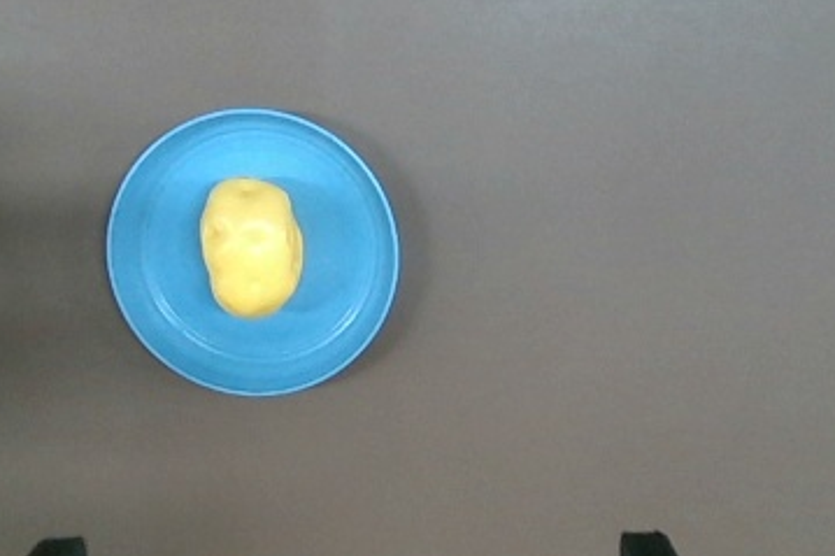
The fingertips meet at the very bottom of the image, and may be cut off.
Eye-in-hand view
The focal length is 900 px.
<question>The yellow potato closer than 0.17 meters to the fingertips?</question>
<answer>nope</answer>
